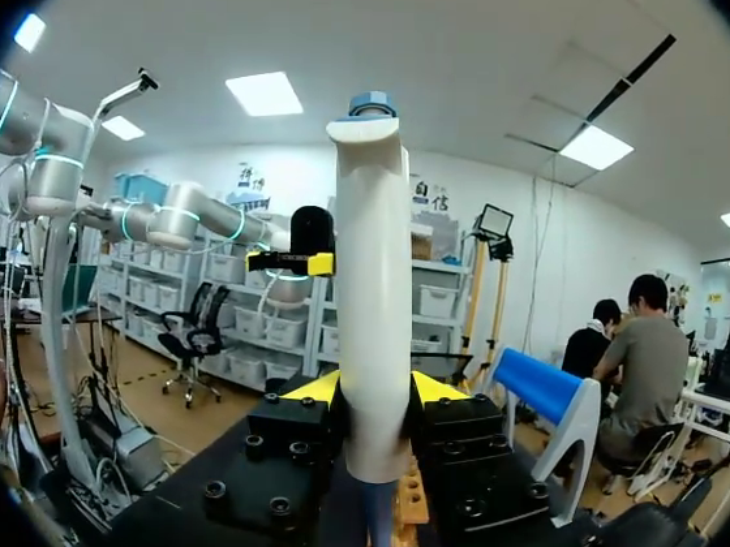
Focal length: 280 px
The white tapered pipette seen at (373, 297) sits 3.2 inches from the camera.
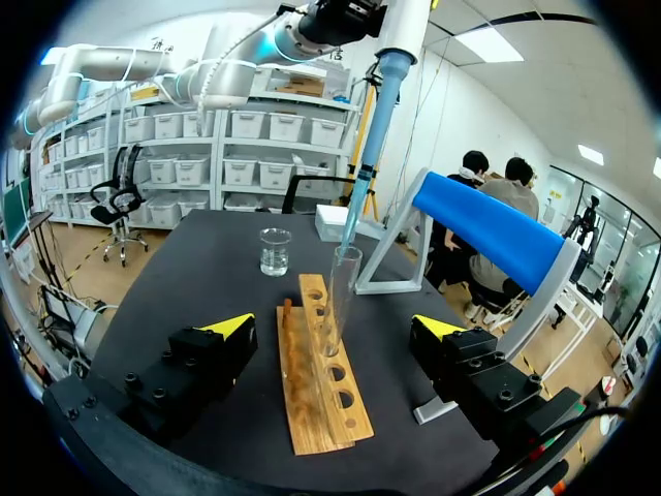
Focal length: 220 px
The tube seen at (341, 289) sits 6.6 inches from the camera.
